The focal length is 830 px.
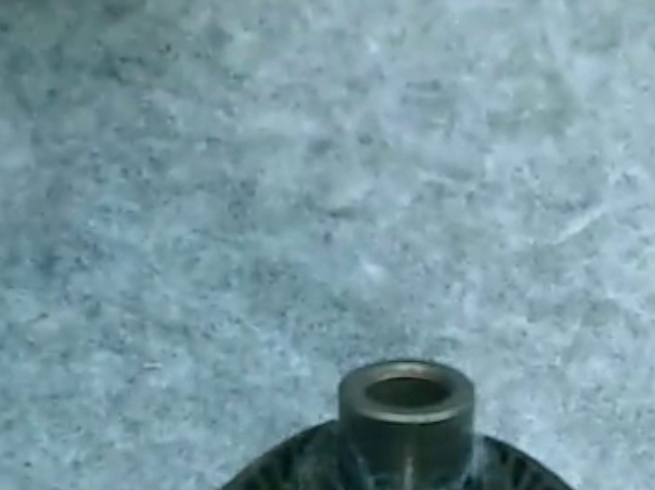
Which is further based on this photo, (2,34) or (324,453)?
(2,34)

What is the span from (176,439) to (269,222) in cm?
4.4

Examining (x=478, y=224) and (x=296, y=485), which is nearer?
(x=296, y=485)

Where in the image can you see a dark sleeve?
(406, 402)

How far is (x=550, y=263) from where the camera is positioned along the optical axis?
0.154 m

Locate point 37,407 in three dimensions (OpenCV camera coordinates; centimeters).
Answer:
(-5.3, 3.0, 16.3)

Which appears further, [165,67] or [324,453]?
[165,67]

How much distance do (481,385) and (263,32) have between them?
8.0 cm

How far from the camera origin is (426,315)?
0.512ft

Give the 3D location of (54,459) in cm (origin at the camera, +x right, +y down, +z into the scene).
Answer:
(-5.0, 4.0, 16.2)

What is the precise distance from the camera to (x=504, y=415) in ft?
0.497

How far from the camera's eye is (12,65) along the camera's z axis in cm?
17.3

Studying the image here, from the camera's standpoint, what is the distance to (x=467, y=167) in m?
0.159

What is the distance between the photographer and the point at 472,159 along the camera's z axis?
0.522 feet

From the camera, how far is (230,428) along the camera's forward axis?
0.158 metres

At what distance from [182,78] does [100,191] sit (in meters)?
0.027

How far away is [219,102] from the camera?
167mm

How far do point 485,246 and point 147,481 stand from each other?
0.251ft
